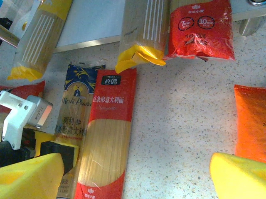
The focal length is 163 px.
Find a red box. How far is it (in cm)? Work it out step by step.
Position in the image: (110, 132)
Edge pixels: (86, 131), (130, 136)
Span in pixels = √((130 - 86)² + (136 - 131)²) = 44 px
Real span ≈ 8.0 cm
Depth = focal length · real span / span in pixels = 163 · 8.0 / 44 = 29.6 cm
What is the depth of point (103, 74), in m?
0.318
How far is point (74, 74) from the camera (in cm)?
33.6
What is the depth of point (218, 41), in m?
0.195
